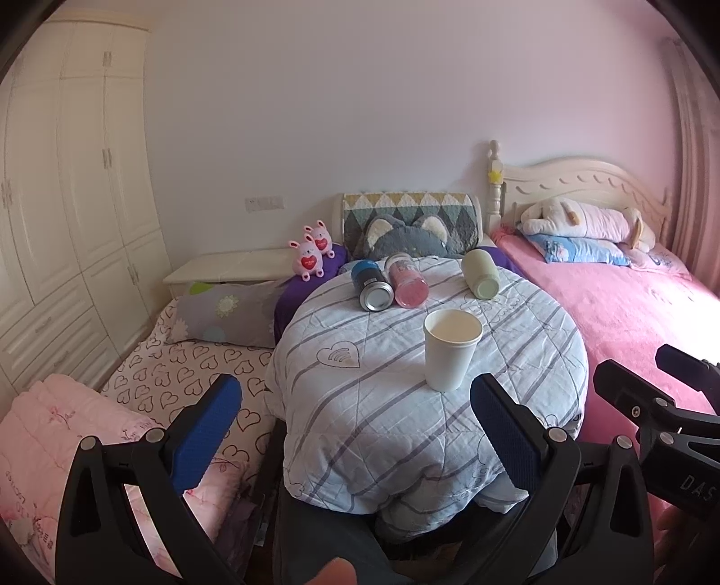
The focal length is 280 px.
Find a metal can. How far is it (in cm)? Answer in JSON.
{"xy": [376, 293], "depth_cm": 50.9}
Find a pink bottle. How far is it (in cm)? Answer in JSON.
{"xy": [406, 279], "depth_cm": 51.1}
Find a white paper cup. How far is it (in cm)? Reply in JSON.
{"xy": [453, 332], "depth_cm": 33.2}
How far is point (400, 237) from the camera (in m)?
1.193
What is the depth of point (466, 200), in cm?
127.9
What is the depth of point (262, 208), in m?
1.575
